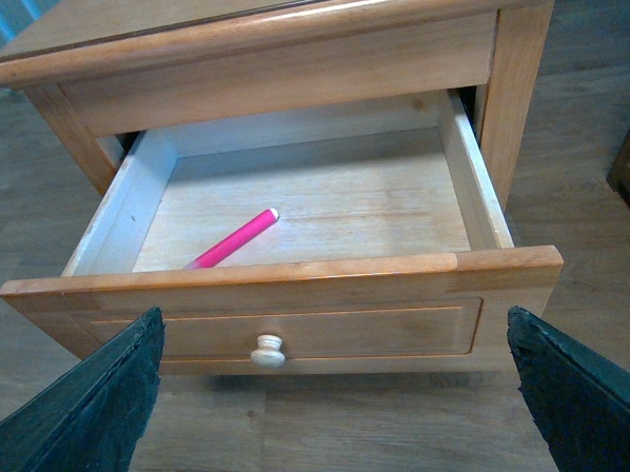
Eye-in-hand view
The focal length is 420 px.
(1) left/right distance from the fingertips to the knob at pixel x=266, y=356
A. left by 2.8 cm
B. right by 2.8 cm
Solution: A
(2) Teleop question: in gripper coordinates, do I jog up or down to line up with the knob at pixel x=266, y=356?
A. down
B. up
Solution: A
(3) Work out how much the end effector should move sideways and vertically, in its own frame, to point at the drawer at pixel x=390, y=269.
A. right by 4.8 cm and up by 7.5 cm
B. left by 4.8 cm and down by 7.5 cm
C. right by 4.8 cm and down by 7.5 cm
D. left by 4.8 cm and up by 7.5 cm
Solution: C
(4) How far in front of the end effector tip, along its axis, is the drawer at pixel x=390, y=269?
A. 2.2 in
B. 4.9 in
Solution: B
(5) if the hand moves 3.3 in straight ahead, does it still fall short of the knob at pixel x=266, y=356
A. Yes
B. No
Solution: A
